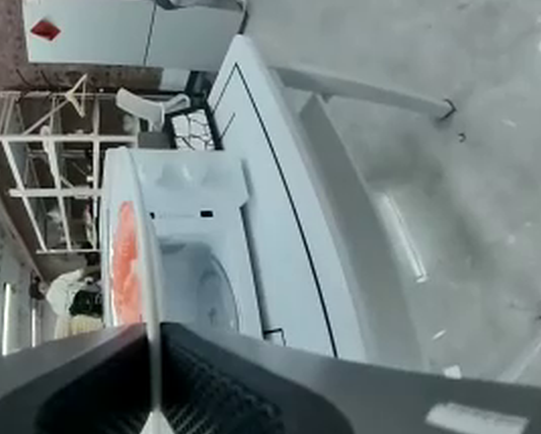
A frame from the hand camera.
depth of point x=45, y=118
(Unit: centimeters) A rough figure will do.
214
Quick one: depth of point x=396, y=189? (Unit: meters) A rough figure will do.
1.13
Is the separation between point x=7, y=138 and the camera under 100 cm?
no
